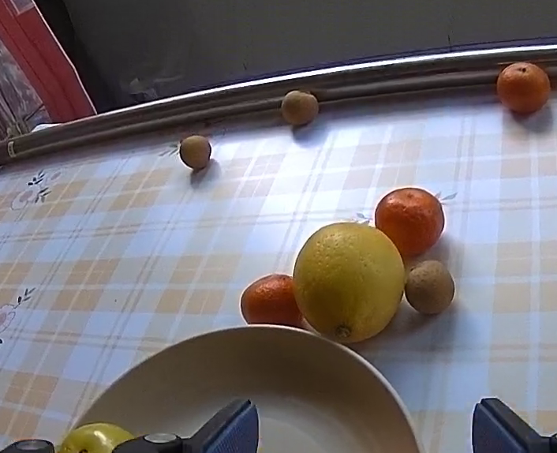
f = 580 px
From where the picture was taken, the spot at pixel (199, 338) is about 300 millimeters away.
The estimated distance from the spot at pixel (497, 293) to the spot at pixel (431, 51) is 1306 millimeters.
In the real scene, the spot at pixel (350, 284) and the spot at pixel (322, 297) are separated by 15 millimeters, point to point.
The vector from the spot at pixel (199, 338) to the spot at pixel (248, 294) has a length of 36 millimeters.
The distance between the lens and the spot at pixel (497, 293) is 283 millimeters.
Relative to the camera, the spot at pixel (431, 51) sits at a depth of 1458 millimeters.
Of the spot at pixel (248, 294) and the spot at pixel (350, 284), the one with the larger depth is the spot at pixel (248, 294).
